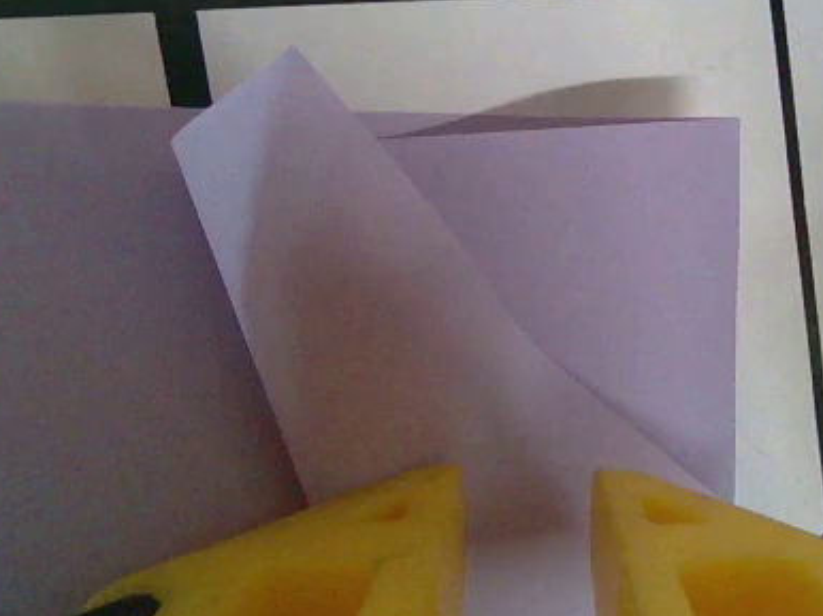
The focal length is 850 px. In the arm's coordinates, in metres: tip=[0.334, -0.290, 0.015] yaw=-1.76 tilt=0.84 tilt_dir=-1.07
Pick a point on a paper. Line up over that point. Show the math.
Paper: pixel (397, 367)
Spot straight below the gripper: (517, 508)
Offset right in the picture: about -0.015 m
Offset up in the picture: about 0.018 m
Picture right, in the arm's axes = (cos(yaw), sin(yaw)) = (cos(-1.76), sin(-1.76)) = (-0.188, -0.982)
Picture up, in the arm's axes = (-sin(yaw), cos(yaw)) = (0.982, -0.188)
Move = offset right * picture right + offset up * picture up = -0.015 * (-0.188, -0.982) + 0.018 * (0.982, -0.188) = (0.020, 0.011) m
Goal = tip + move = (0.334, -0.290) + (0.020, 0.011) = (0.354, -0.279) m
Length of the move = sqrt(0.020^2 + 0.011^2) = 0.023 m
Lined up already (within 0.02 m)? 0.023 >= 0.02, so no
